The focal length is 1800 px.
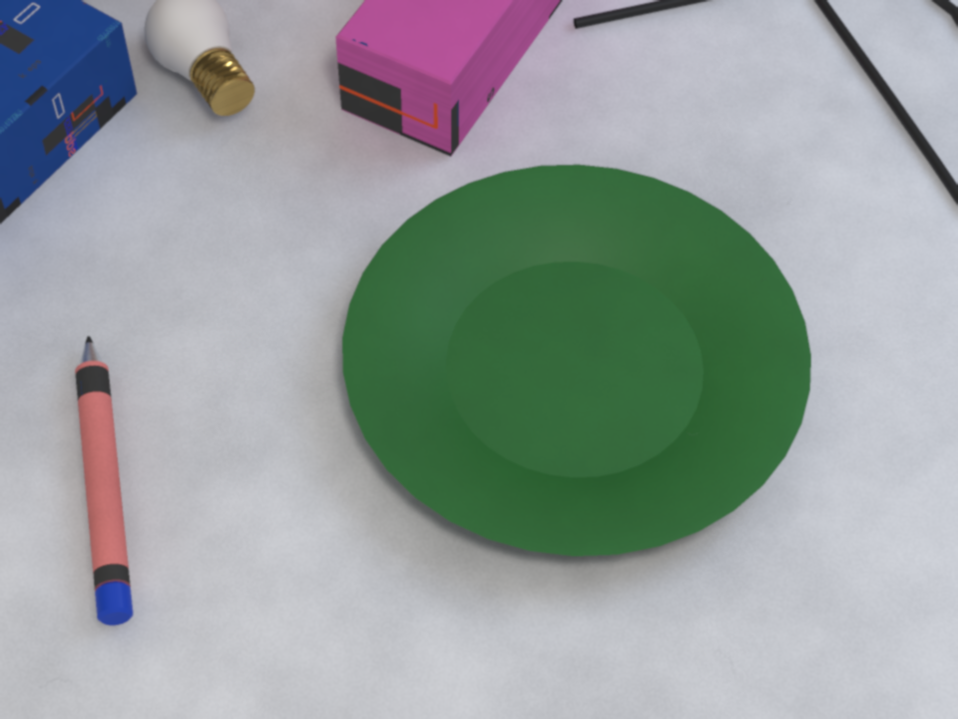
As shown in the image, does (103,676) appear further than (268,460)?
No

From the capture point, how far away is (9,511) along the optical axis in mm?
535

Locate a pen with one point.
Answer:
[103,489]

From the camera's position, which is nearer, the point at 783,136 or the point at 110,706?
the point at 110,706

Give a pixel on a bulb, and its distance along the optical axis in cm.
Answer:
(200, 51), 60.6 cm

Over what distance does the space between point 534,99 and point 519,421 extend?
0.438ft

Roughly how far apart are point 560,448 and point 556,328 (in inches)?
1.74

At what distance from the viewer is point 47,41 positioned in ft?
1.932

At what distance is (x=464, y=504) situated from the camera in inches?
20.58

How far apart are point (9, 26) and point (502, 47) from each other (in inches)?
6.43

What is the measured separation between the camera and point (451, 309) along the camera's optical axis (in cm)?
57.0

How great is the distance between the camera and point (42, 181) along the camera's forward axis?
23.66 inches

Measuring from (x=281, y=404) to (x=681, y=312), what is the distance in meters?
0.129

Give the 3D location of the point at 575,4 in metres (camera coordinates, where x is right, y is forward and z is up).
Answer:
(0.035, 0.651, 0.128)

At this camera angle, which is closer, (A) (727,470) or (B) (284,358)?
(A) (727,470)

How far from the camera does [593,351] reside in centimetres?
56.4

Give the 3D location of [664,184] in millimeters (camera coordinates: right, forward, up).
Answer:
(60, 587, 57)

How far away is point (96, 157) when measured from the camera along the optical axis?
61.0 cm

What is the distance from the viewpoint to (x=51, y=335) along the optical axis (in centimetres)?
57.0
